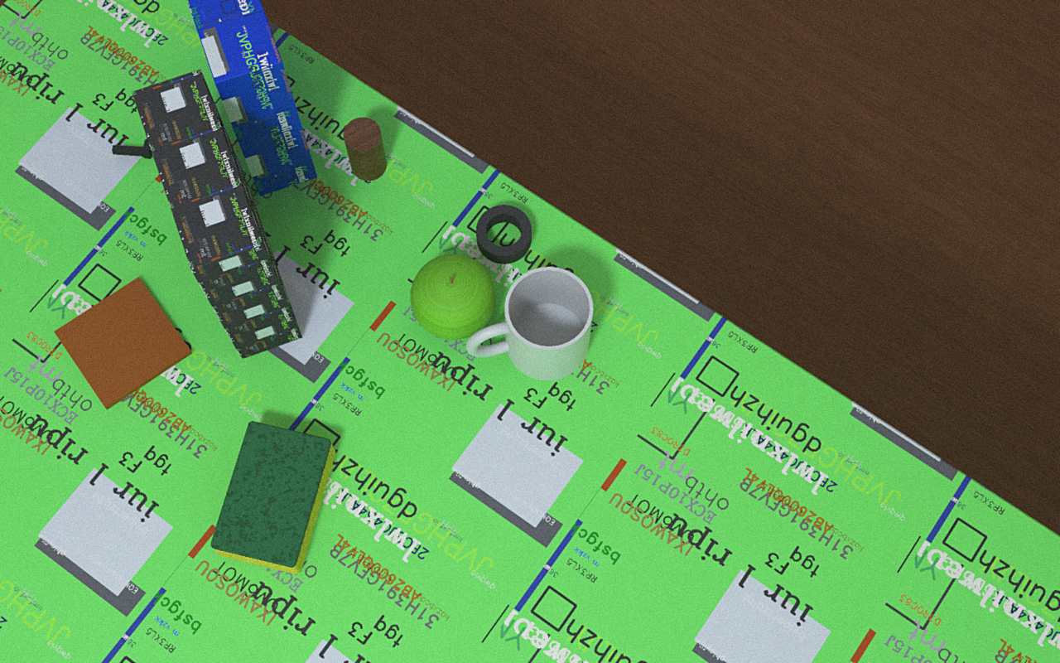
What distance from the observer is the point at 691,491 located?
124.5 centimetres

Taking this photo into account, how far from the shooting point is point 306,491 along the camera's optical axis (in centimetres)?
120.6

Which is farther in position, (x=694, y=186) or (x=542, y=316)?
(x=694, y=186)

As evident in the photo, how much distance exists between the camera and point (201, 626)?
1.204 meters

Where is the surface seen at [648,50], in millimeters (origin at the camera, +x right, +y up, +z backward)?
(191, 454, -2356)

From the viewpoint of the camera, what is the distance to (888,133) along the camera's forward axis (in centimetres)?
230.7

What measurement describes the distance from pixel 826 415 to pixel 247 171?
570 millimetres

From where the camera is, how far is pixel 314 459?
1.215 meters

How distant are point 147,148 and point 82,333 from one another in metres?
0.185

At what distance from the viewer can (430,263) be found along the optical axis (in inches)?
49.31

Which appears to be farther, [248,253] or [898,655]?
[898,655]

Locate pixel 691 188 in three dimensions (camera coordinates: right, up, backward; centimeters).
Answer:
(25.3, 22.3, -227.3)

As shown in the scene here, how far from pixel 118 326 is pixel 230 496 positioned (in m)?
0.201

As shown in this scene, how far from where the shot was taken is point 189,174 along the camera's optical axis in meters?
1.112

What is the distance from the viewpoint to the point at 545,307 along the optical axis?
1.297m

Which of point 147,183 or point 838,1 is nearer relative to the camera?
point 147,183

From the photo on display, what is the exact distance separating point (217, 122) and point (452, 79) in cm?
123.8
